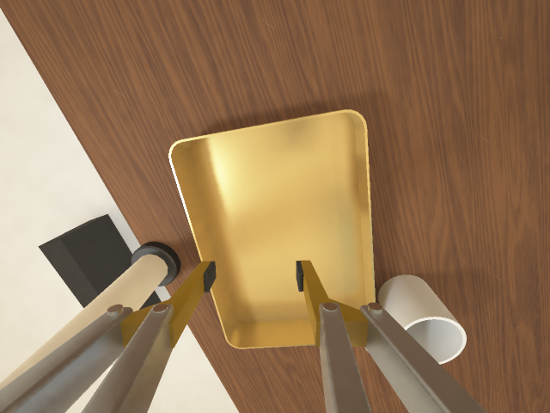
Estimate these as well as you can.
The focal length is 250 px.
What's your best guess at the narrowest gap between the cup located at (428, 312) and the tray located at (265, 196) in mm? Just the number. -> 19
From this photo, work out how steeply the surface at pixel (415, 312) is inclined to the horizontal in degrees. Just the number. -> 89
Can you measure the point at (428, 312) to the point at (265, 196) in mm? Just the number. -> 297
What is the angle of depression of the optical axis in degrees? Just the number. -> 69
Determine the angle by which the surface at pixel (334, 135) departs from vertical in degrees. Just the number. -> 90
